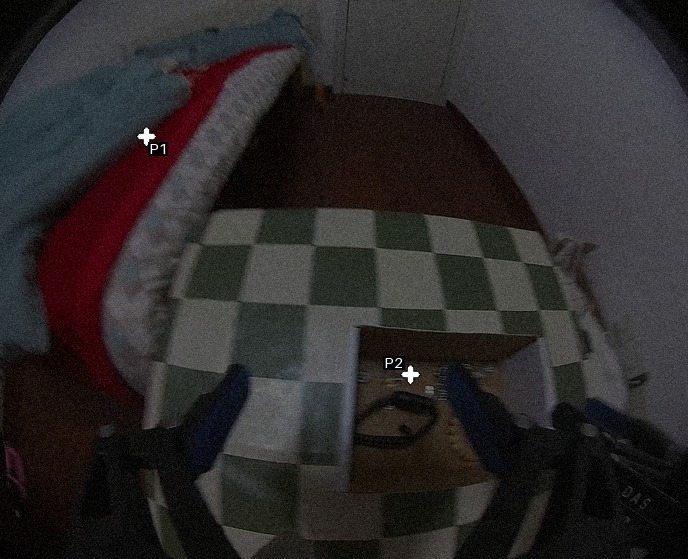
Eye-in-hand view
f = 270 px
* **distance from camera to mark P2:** 10 inches
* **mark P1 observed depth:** 15 inches
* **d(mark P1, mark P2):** 27 inches
